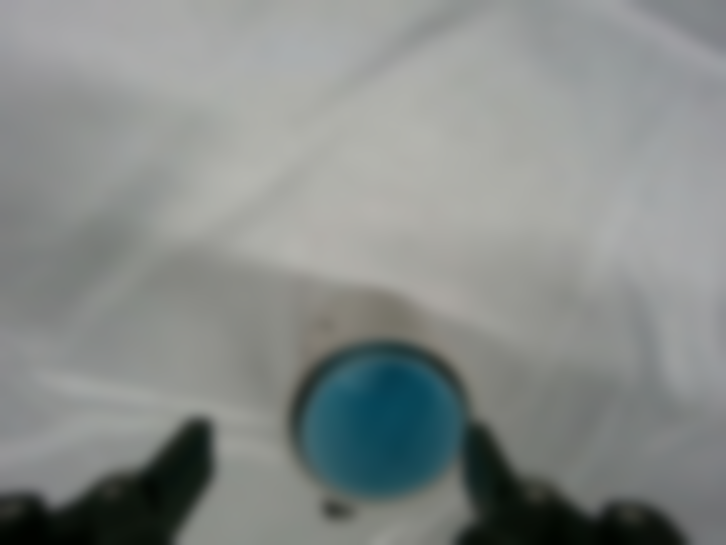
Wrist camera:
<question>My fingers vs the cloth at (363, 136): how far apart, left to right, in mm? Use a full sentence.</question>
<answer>The sideways correction needed to align the end effector with the cloth at (363, 136) is 8mm to the right.</answer>
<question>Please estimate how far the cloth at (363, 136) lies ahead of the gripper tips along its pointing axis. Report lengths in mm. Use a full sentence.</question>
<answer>The approach-axis offset between the TCP and the cloth at (363, 136) is 101mm.</answer>
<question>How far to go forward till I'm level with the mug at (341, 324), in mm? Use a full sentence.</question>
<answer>To be level with the mug at (341, 324), the gripper must still advance 64mm.</answer>
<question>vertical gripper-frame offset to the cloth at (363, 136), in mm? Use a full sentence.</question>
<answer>Measured in the wrist cam image, the cloth at (363, 136)'s vertical distance from the end effector's aim line is 135mm up.</answer>
